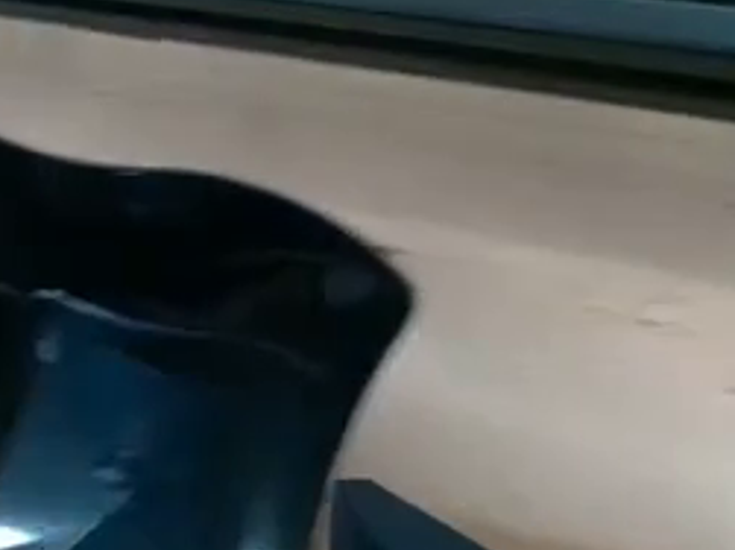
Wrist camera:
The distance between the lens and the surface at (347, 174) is 6.5 inches.
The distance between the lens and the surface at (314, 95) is 6.7 inches.
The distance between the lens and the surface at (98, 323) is 6.1 inches.
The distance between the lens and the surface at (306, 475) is 5.5 inches.
